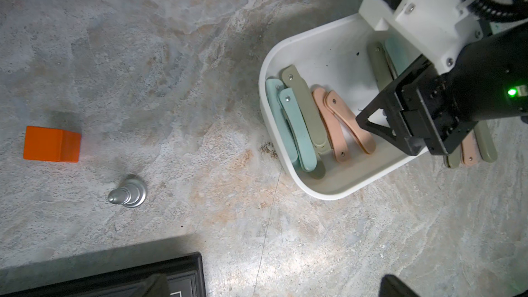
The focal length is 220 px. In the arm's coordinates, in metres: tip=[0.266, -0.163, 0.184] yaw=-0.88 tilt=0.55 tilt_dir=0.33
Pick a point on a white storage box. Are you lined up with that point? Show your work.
White storage box: at (323, 50)
Spot straight below the gripper: (240, 212)
Gap right in the image ~ 0.101 m
Gap up in the image ~ 0.189 m
Image right, in the arm's axes = (cos(yaw), sin(yaw)) = (cos(-0.88), sin(-0.88)) = (0.637, -0.771)
Image up, in the arm's axes = (-sin(yaw), cos(yaw)) = (0.771, 0.637)
Move = gap right * image right + gap up * image up = 0.101 * (0.637, -0.771) + 0.189 * (0.771, 0.637) = (0.210, 0.043) m
Target = tip + move = (0.266, -0.163) + (0.210, 0.043) = (0.476, -0.120) m
Distance to move = sqrt(0.210**2 + 0.043**2) = 0.214 m
Lined up (within 0.02 m)? 0.214 >= 0.02, so no
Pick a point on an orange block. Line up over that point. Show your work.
Orange block: at (50, 144)
Spot straight below the gripper: (240, 212)
Gap right in the image ~ -0.177 m
Gap up in the image ~ 0.072 m
Image right, in the arm's axes = (cos(yaw), sin(yaw)) = (cos(-0.88), sin(-0.88)) = (0.637, -0.771)
Image up, in the arm's axes = (-sin(yaw), cos(yaw)) = (0.771, 0.637)
Move = gap right * image right + gap up * image up = -0.177 * (0.637, -0.771) + 0.072 * (0.771, 0.637) = (-0.057, 0.182) m
Target = tip + move = (0.266, -0.163) + (-0.057, 0.182) = (0.209, 0.019) m
Distance to move = sqrt((-0.057)**2 + 0.182**2) = 0.191 m
Lined up already (within 0.02 m)? 0.191 >= 0.02, so no
